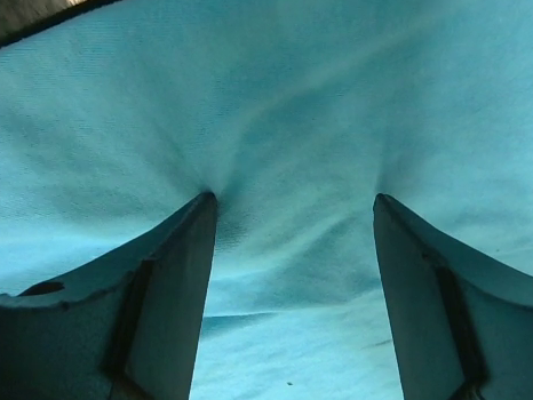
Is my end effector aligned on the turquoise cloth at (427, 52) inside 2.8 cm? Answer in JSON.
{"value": false}
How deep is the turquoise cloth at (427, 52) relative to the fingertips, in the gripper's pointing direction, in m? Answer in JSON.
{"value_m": 0.015}
